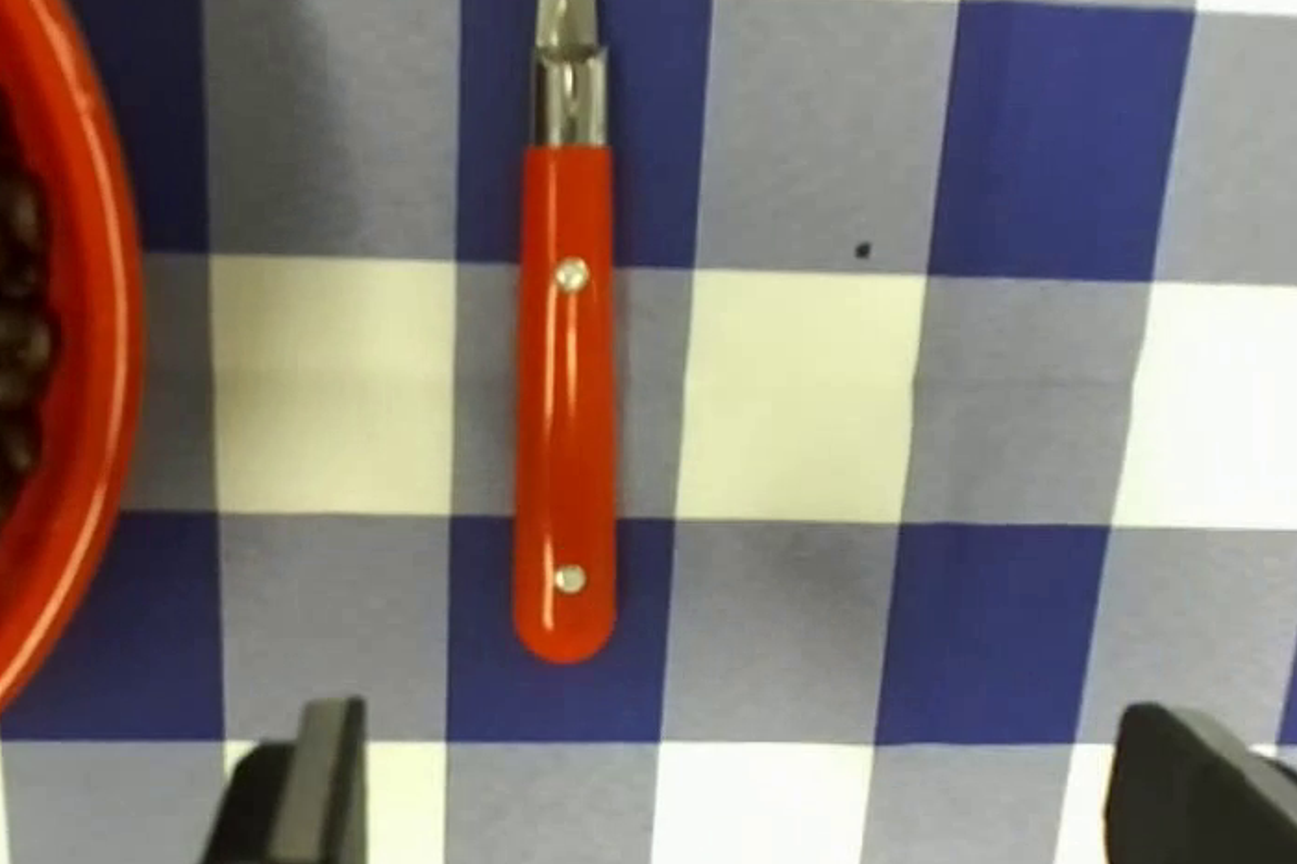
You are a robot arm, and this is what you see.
[request] Looking at this picture, how long is the red handle at pixel (567,411)?
[reply] Maybe 8.6 cm.
[request] What's the grasp width for the red handle at pixel (567,411)?
[reply] Maybe 1.6 cm.
